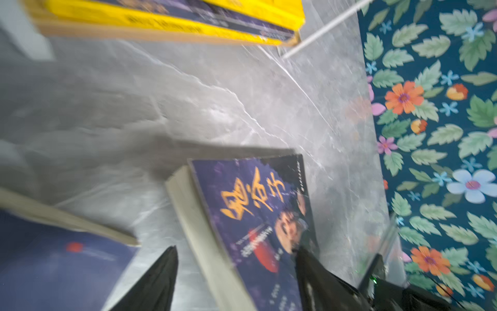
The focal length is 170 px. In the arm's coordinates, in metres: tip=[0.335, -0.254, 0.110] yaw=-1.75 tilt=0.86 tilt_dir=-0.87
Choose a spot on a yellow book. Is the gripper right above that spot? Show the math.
Yellow book: at (95, 12)
Spot straight below the gripper: (178, 226)
Gap right in the image ≈ -0.073 m
Gap up in the image ≈ 0.134 m
Image right, in the arm's axes = (cos(yaw), sin(yaw)) = (cos(-1.75), sin(-1.75)) = (-0.178, -0.984)
Image up, in the arm's axes = (-sin(yaw), cos(yaw)) = (0.984, -0.178)
Move = gap right × image right + gap up × image up = -0.073 × (-0.178, -0.984) + 0.134 × (0.984, -0.178) = (0.145, 0.048) m
Target = tip + move = (0.335, -0.254) + (0.145, 0.048) = (0.480, -0.206) m
Distance to move = √(0.145² + 0.048²) = 0.153 m
Lined up (within 0.02 m)? 0.153 ≥ 0.02, so no
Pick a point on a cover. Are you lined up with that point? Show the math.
Cover: at (254, 195)
Spot straight below the gripper: (178, 226)
Gap right in the image ≈ 0.060 m
Gap up in the image ≈ 0.027 m
Image right, in the arm's axes = (cos(yaw), sin(yaw)) = (cos(-1.75), sin(-1.75)) = (-0.178, -0.984)
Image up, in the arm's axes = (-sin(yaw), cos(yaw)) = (0.984, -0.178)
Move = gap right × image right + gap up × image up = 0.060 × (-0.178, -0.984) + 0.027 × (0.984, -0.178) = (0.016, -0.064) m
Target = tip + move = (0.335, -0.254) + (0.016, -0.064) = (0.351, -0.318) m
Distance to move = √(0.016² + (-0.064)²) = 0.066 m
Lined up (within 0.02 m)? 0.066 ≥ 0.02, so no
